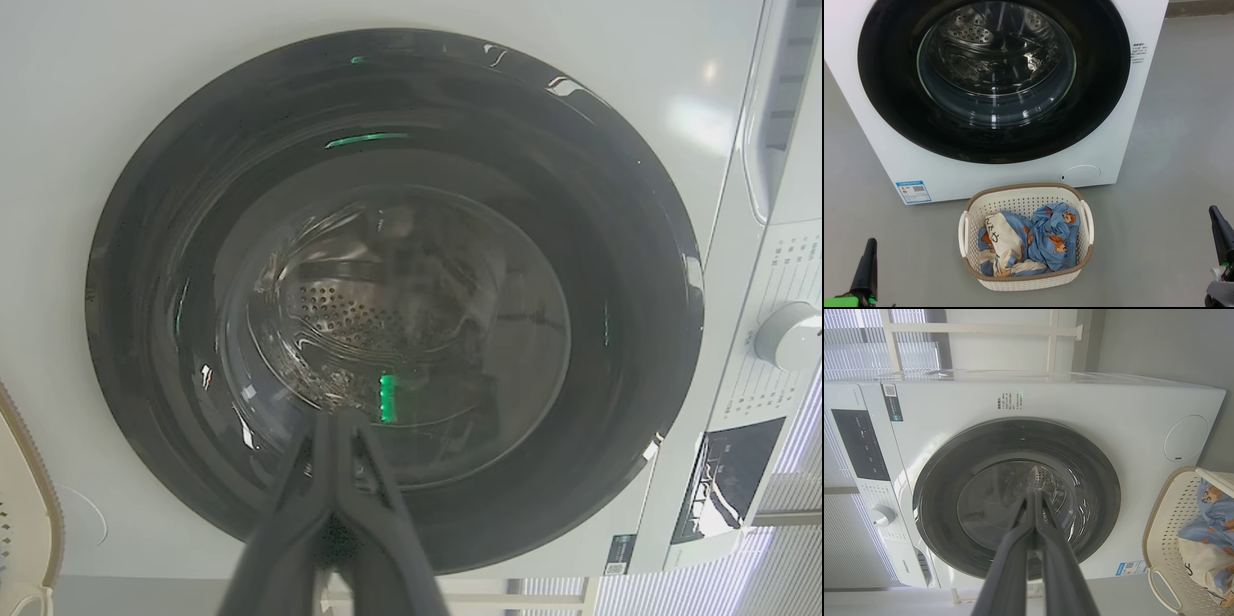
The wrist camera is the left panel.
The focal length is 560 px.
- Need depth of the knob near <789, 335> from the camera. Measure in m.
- Around 0.430 meters
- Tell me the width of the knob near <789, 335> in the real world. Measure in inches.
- Around 2.0 inches
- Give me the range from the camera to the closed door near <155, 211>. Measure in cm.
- Around 38.9 centimeters
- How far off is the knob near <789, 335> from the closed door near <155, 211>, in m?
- Around 0.493 meters
